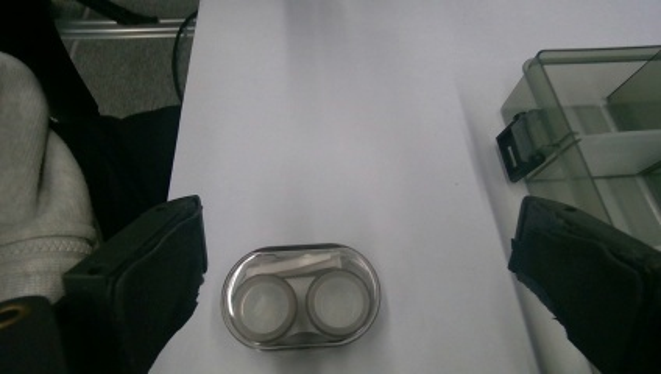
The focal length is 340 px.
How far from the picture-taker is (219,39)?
217 millimetres

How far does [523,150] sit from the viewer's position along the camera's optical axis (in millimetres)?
159

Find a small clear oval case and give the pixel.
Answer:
[301,296]

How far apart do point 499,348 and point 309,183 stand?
0.373 ft

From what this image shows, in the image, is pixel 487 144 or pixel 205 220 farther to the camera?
pixel 487 144

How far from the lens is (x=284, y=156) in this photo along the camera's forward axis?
181 millimetres

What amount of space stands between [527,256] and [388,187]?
0.100 meters

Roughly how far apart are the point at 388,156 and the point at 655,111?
0.132 m

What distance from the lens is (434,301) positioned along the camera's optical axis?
0.497ft

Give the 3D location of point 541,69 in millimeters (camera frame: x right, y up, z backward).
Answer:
(98, 54, -156)

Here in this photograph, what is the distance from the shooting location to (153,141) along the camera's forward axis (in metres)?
0.300

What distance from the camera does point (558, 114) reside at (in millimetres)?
145

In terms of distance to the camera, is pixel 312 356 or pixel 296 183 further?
pixel 296 183

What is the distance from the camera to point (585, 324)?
0.063m

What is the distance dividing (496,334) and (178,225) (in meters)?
0.139

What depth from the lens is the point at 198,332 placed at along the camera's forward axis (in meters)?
0.145

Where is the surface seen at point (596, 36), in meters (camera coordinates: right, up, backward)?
(0.178, 0.101, -0.225)

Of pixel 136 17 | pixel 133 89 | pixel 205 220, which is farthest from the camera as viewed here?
pixel 136 17
